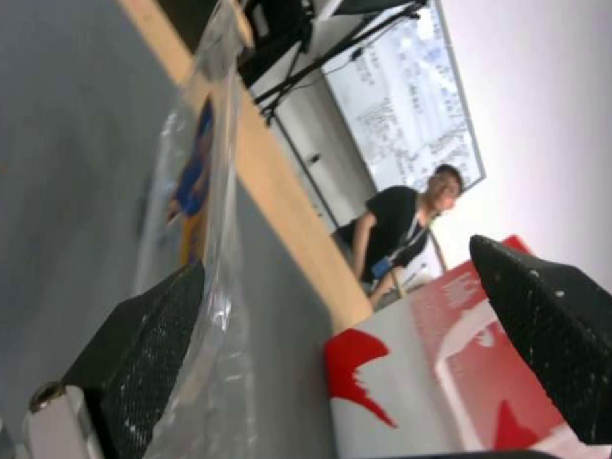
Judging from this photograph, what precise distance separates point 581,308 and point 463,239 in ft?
10.375

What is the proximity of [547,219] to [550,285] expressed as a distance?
3.420 metres

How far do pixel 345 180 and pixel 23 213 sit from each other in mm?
3035

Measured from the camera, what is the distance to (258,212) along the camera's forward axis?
472 mm

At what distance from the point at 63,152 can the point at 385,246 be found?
190.0cm

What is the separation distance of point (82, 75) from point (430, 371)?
402mm

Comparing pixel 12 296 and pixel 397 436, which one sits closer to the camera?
pixel 12 296

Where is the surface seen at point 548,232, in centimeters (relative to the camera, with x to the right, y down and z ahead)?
(216.4, 2.0, 284.0)

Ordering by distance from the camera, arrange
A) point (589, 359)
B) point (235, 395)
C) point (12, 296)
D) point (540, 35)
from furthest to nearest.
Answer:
point (540, 35)
point (235, 395)
point (12, 296)
point (589, 359)

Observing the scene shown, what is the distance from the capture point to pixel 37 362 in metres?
0.159

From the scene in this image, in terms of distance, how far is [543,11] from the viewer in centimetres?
230.0

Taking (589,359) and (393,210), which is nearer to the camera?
(589,359)

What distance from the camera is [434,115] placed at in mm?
2555

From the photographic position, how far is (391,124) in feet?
8.531

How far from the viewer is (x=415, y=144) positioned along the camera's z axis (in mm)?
2668

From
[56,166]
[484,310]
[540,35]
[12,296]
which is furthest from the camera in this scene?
[540,35]

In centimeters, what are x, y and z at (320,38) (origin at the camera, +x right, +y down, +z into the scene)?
(10.8, -103.4, 232.5)

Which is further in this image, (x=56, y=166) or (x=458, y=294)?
(x=458, y=294)

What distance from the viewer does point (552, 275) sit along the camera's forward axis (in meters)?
0.086

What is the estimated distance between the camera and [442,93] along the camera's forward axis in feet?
8.148

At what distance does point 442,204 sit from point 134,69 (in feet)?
6.231

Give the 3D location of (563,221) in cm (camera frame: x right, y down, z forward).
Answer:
(226.9, -5.5, 280.1)

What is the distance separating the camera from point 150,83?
0.349 meters
